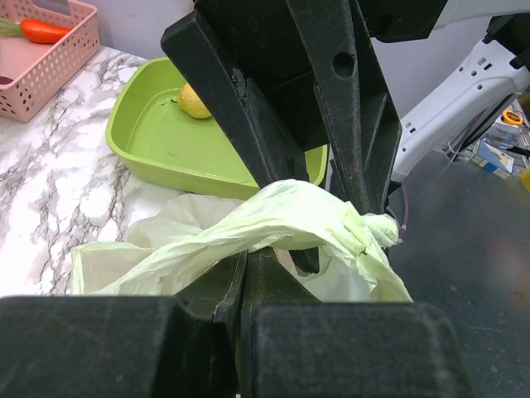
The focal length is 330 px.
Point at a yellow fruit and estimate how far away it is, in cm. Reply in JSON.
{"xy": [190, 103], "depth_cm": 61.2}
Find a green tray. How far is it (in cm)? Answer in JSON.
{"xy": [171, 149], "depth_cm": 59.3}
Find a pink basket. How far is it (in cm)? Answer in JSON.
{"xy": [39, 70], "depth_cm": 55.0}
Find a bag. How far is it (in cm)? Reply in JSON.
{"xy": [262, 219], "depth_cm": 10.7}
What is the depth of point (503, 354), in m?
0.501
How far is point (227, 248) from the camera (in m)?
0.110
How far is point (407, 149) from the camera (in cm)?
42.9
